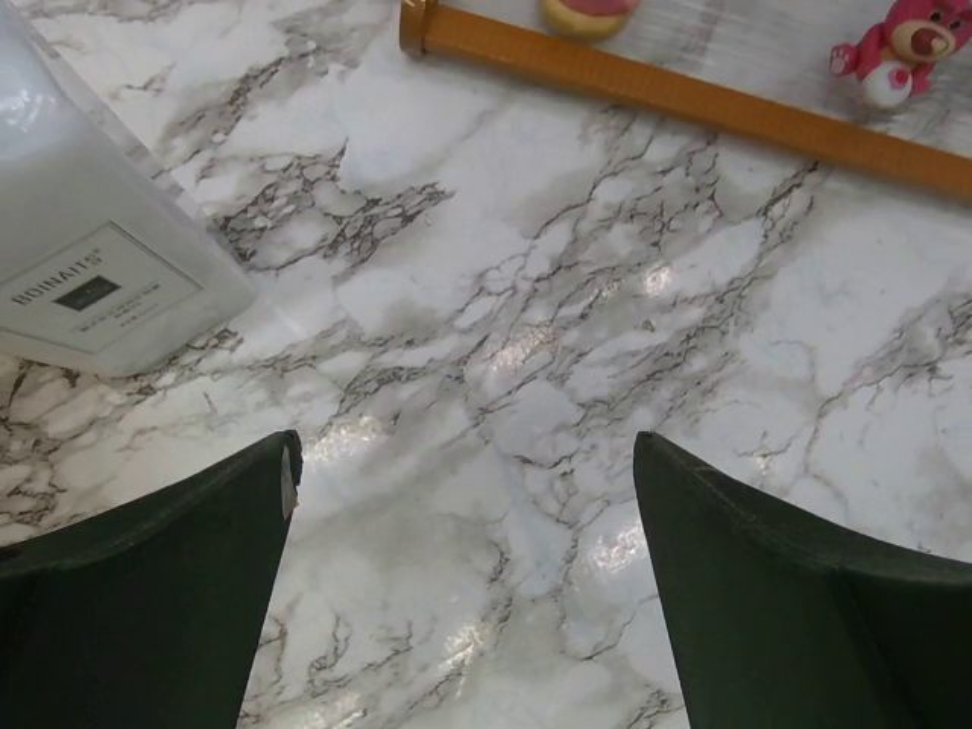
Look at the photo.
The Euclidean distance from the gripper fingertips to the white bottle at (113, 277) is 12.5 cm.
Relative to my fingers, the pink toy at (892, 61) is on my right.
Measured along the approach axis, the fingertips are short of the pink toy at (892, 61) by 21.6 cm.
